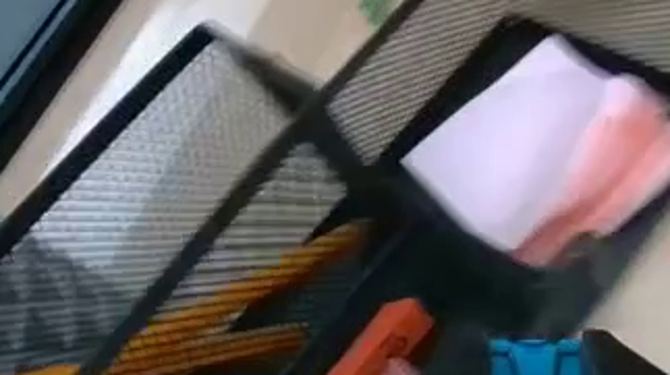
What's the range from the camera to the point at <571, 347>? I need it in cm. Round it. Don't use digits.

Nine centimetres.

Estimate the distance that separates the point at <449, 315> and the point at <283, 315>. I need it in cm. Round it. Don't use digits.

Six centimetres.

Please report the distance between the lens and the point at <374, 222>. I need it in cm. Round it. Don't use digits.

Twenty-one centimetres.

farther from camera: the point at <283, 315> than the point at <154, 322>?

Yep.

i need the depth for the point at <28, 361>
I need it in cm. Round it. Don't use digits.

Eighteen centimetres.

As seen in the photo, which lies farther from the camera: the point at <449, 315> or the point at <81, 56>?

The point at <81, 56>.

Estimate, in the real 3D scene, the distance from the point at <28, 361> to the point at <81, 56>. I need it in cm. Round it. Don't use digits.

Twenty-five centimetres.

